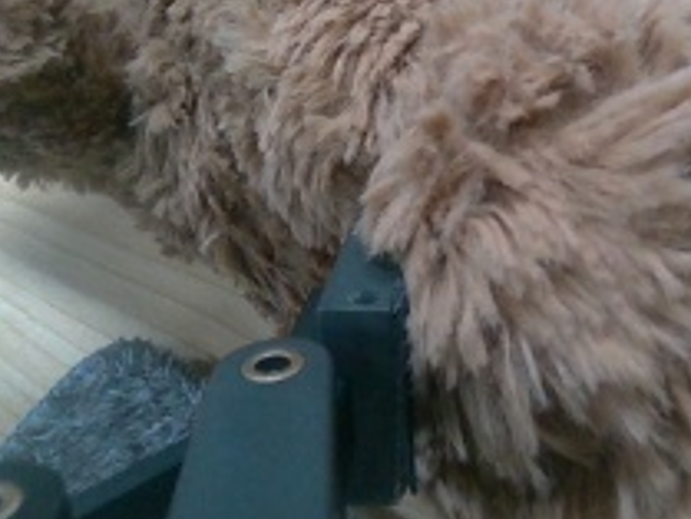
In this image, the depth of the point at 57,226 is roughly 32.1 cm.
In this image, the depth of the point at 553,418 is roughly 7.0 cm.
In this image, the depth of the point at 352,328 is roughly 7.5 cm.
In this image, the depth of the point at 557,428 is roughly 7.0 cm.
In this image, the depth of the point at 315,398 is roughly 6.8 cm.
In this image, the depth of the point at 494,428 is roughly 7.2 cm.
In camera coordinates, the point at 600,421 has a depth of 6.7 cm.
